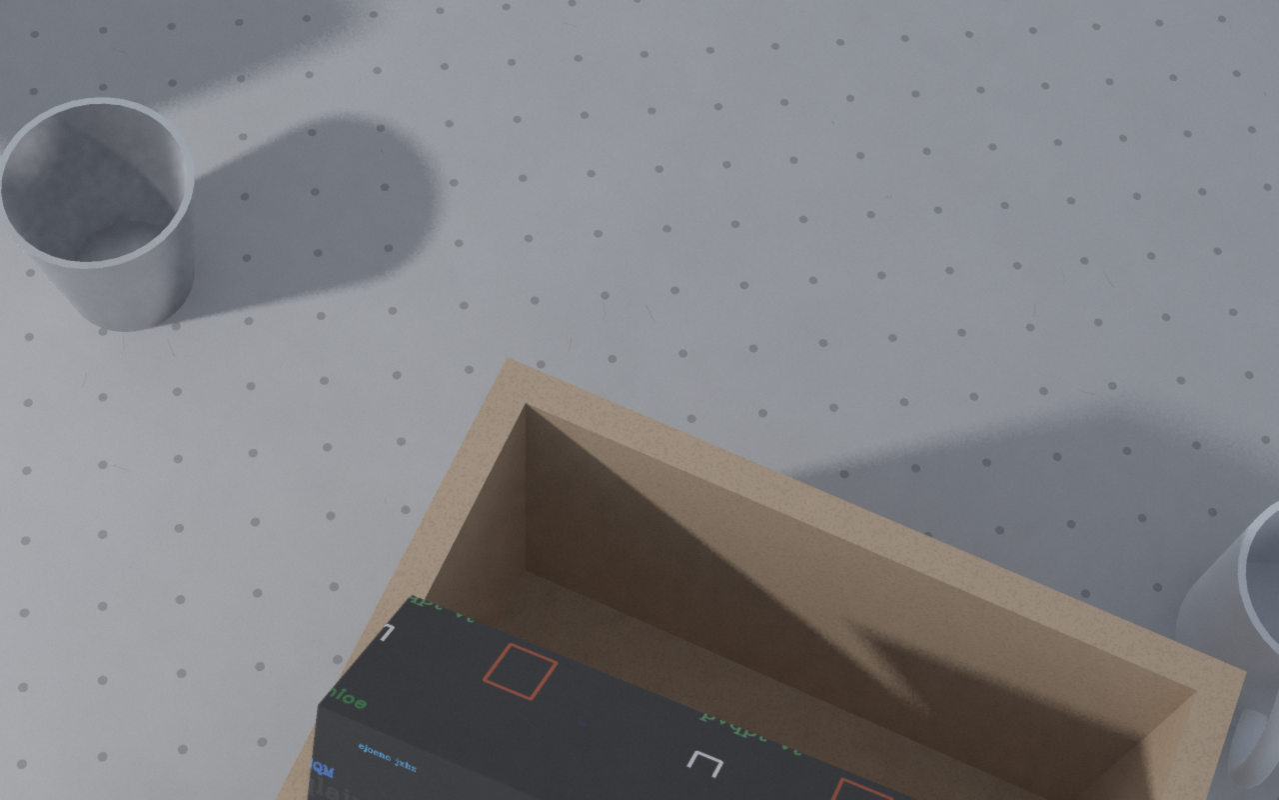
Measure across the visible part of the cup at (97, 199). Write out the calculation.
Physical size ≈ 9.6 cm
Opposite edges: (97, 98), (97, 325)
Apparent size = 325 - 98 = 227 px
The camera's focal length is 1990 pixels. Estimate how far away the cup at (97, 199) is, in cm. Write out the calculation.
Depth = focal length * physical size / apparent size = 1990 * 9.6 / 227 = 84.2 cm
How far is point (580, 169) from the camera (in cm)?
89.1
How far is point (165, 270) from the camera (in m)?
0.80
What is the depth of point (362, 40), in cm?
91.3
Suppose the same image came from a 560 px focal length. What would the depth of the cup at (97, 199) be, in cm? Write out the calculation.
Depth = focal length * physical size / apparent size = 560 * 9.6 / 227 = 23.7 cm
